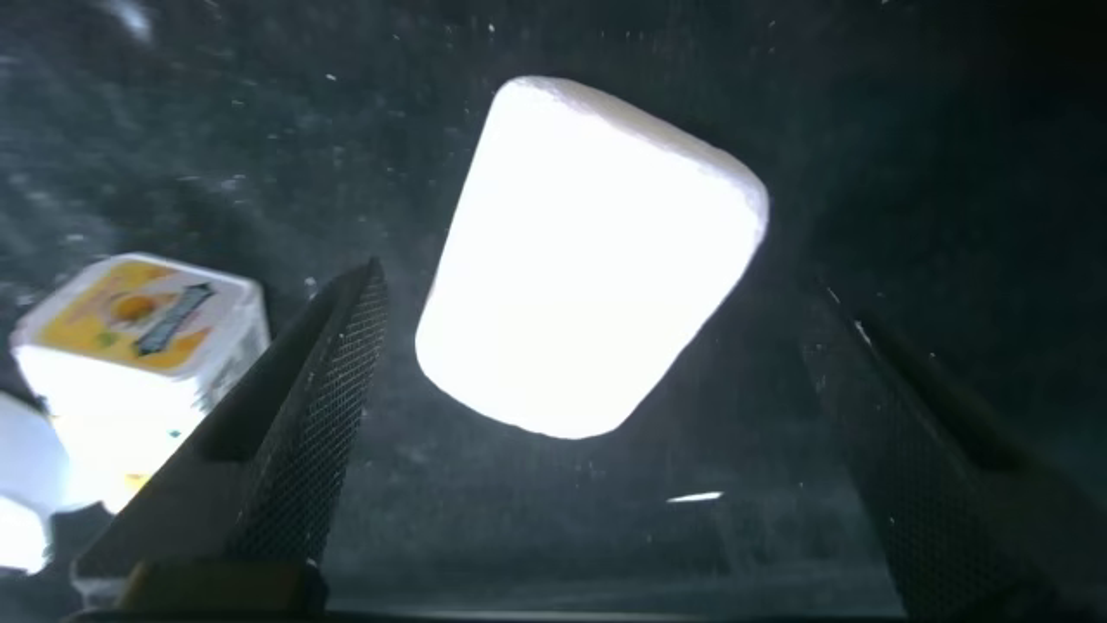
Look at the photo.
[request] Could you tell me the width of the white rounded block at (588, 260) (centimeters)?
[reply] 6.0 centimeters.
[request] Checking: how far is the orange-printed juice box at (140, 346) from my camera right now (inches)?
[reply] 5.3 inches.
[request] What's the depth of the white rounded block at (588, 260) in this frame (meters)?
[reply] 0.119 meters.
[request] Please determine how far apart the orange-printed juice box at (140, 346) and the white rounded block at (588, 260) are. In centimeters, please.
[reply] 11.1 centimeters.
